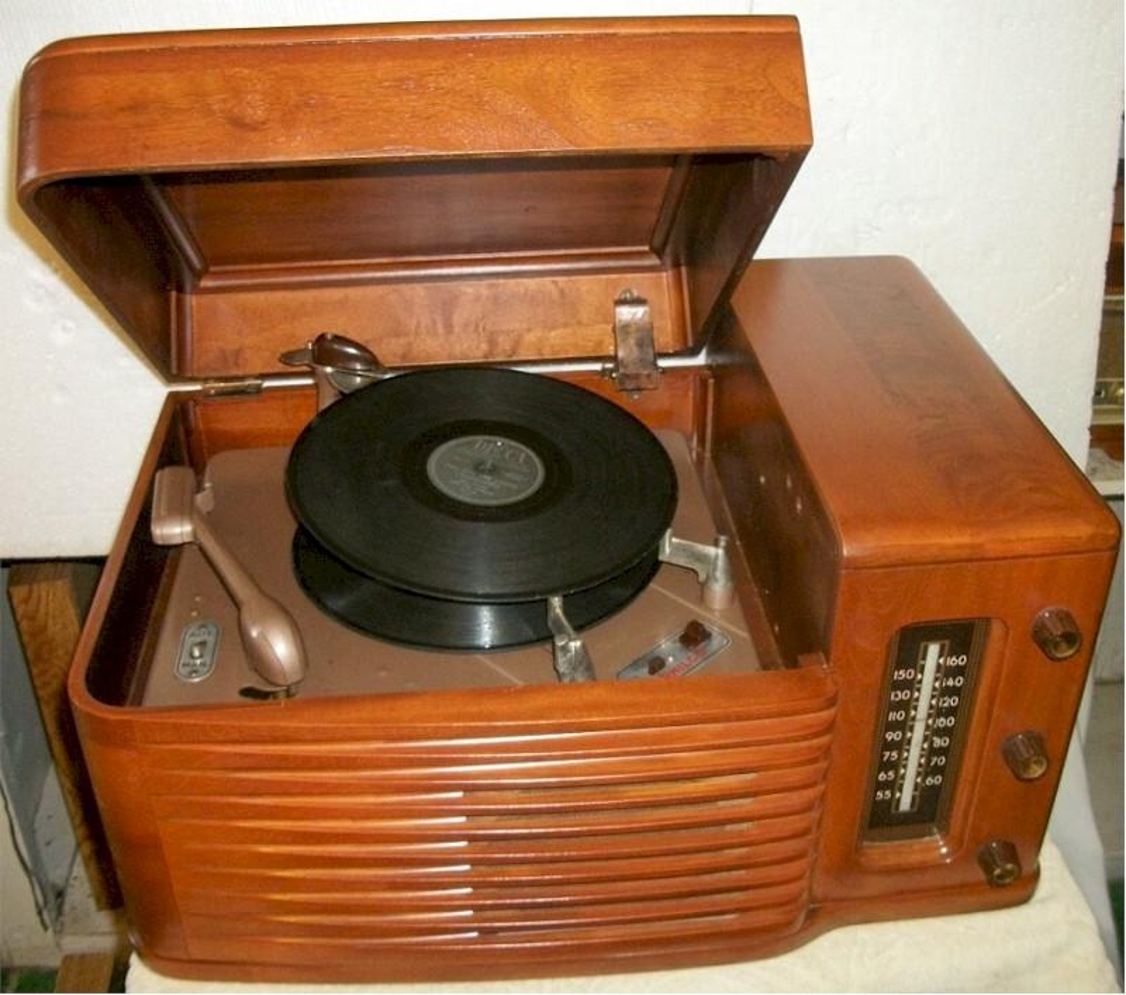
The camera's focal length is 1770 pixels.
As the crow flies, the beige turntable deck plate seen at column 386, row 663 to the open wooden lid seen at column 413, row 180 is 31.5 centimetres.
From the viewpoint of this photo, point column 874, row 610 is 97.8 centimetres away.
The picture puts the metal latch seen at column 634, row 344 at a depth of 122.7 centimetres.
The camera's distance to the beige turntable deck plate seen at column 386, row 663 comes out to 108.1 centimetres.
